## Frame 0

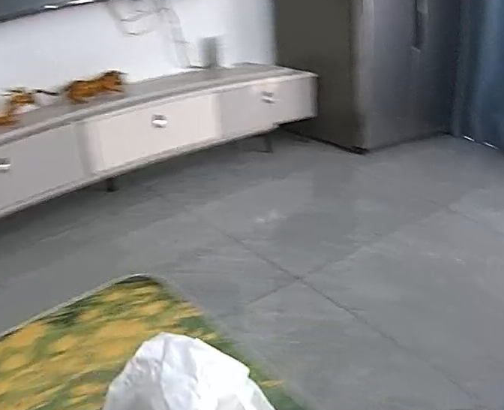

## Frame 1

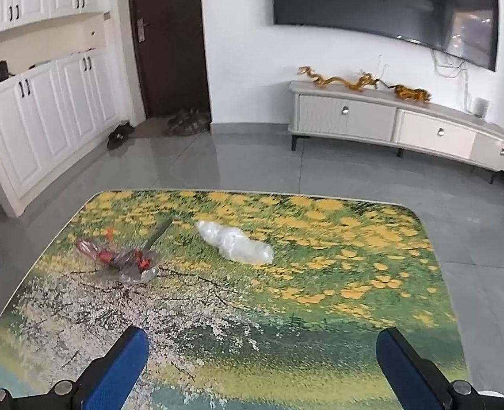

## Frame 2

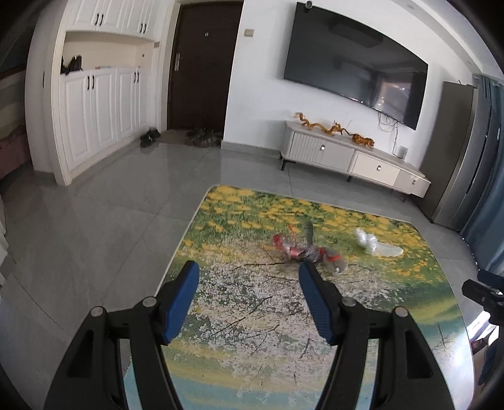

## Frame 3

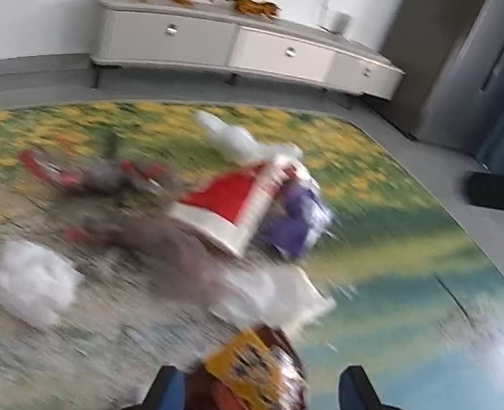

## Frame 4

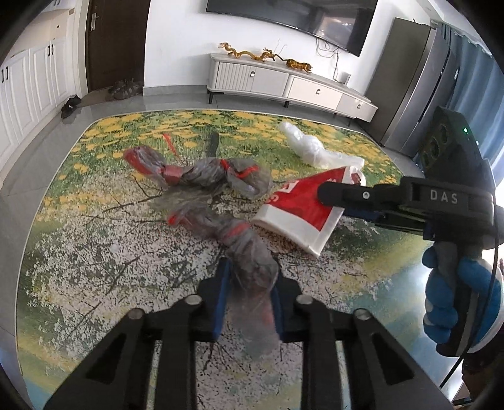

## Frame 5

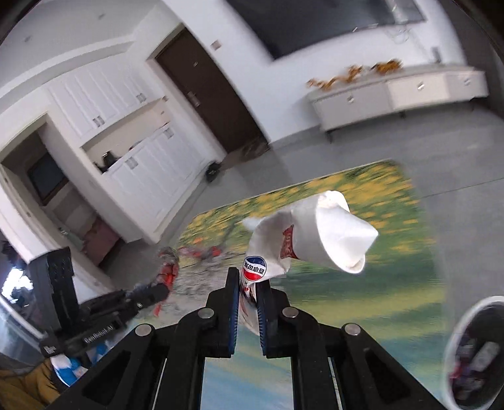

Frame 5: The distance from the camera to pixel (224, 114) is 2.58 m.
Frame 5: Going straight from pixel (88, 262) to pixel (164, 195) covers 1.31 m.
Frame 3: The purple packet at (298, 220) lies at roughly 0.27 m from the camera.
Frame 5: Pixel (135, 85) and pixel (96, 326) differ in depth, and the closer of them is pixel (96, 326).
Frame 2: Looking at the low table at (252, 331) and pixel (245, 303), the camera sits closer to the low table at (252, 331).
